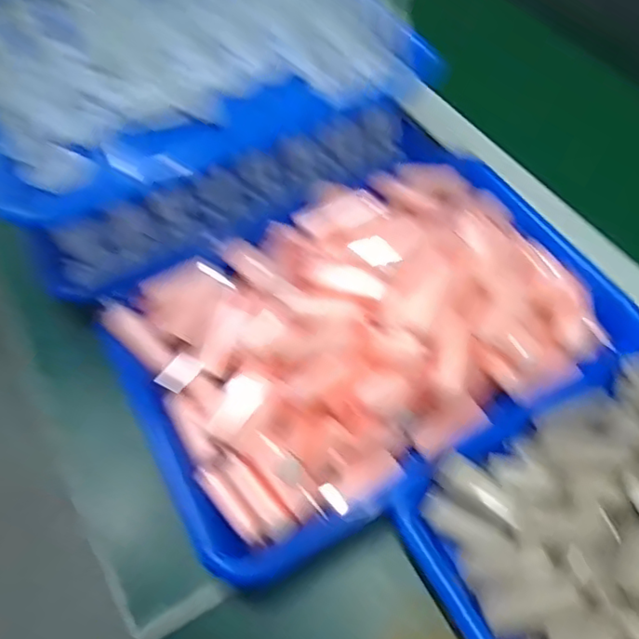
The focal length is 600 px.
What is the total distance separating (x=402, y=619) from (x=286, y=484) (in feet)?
0.358

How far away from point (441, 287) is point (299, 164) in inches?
7.66

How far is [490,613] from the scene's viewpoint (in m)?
0.301

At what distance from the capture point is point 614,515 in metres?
0.303

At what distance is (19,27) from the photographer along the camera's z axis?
0.507 meters

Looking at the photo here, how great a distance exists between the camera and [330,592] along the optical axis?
363 millimetres

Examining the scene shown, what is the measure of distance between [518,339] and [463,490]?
107mm

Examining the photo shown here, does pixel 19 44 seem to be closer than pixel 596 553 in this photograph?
No

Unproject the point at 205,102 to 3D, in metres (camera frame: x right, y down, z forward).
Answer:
(-0.081, -0.163, 0.504)

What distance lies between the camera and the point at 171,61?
51.3 cm

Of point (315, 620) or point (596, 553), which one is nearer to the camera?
point (596, 553)

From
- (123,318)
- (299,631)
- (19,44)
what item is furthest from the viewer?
(19,44)

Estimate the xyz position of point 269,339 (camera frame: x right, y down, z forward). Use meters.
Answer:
(-0.029, 0.016, 0.413)

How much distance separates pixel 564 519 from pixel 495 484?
44mm

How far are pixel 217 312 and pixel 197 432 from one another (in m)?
0.090

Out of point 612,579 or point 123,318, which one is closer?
point 612,579

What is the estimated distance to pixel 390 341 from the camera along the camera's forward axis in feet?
1.222

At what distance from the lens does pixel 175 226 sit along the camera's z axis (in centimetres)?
51.2

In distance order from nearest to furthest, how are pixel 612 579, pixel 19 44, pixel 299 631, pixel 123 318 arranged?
1. pixel 612 579
2. pixel 299 631
3. pixel 123 318
4. pixel 19 44

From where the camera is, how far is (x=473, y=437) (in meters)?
0.365

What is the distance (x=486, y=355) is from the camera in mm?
375

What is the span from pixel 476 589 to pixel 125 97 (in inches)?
17.19

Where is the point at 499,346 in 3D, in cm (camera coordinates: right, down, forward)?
(11.9, 1.9, 37.7)
